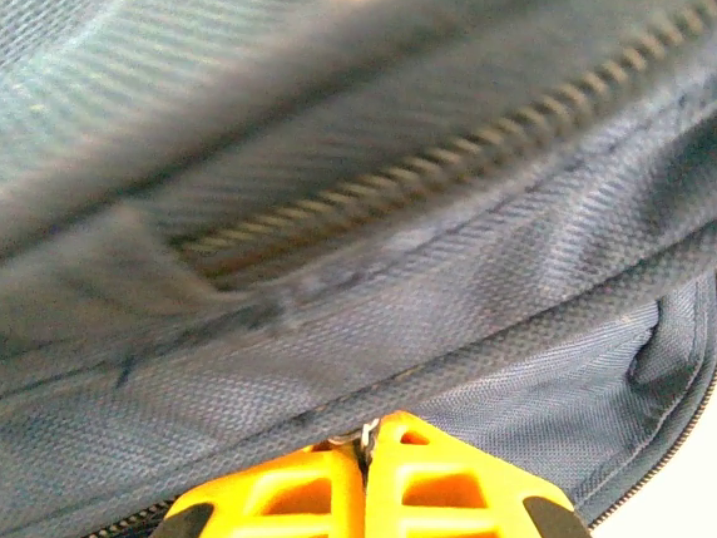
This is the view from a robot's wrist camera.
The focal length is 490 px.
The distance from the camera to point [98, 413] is 7.1 centimetres.
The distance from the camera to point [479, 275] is 7.5 centimetres.
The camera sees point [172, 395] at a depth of 7.1 centimetres.
